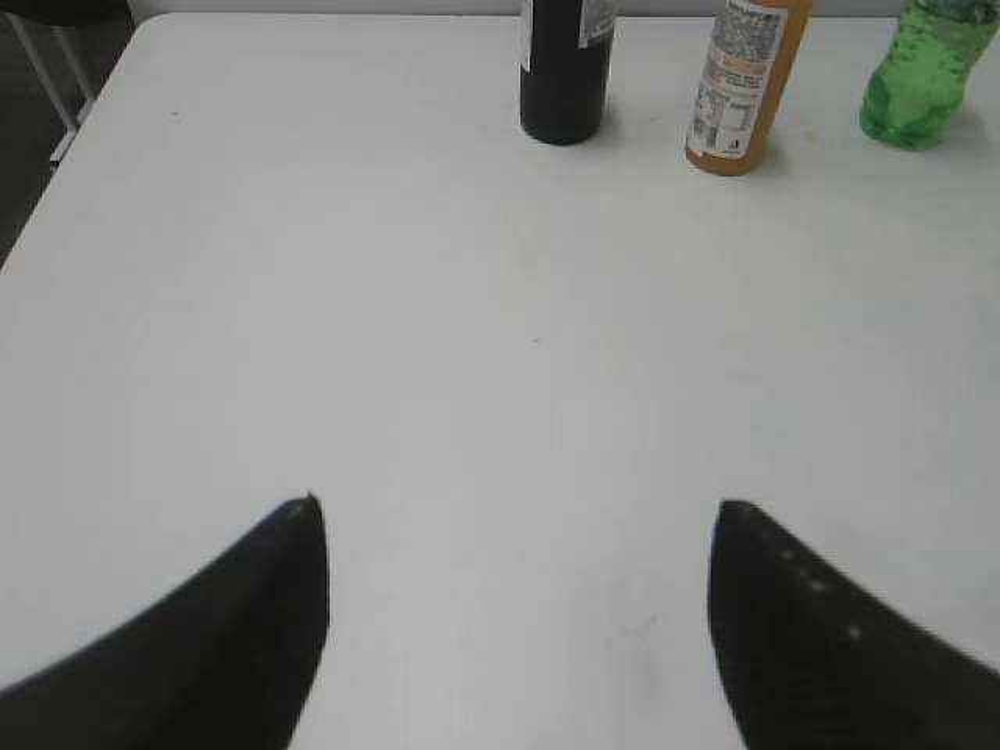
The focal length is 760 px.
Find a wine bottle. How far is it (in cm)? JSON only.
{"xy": [567, 35], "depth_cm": 48.6}
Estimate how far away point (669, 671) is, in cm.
32.1
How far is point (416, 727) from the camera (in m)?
0.306
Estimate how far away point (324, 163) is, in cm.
53.2
